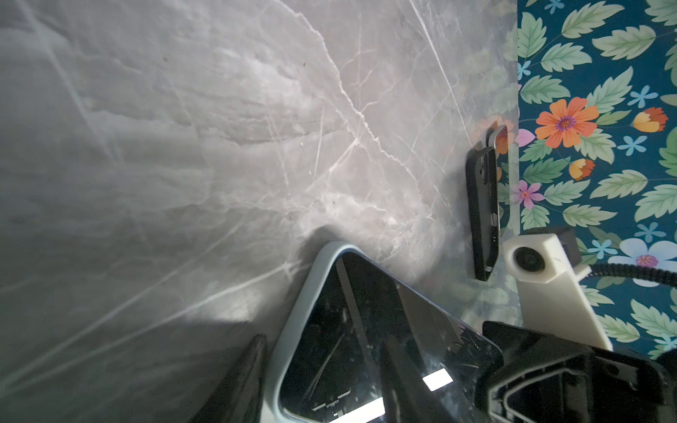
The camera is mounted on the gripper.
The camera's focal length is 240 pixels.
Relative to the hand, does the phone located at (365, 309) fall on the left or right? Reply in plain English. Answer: For alignment with the phone located at (365, 309), the direction of travel is right.
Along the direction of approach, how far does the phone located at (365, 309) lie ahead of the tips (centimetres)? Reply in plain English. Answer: The axial distance from the jaws to the phone located at (365, 309) is 2.3 centimeters.
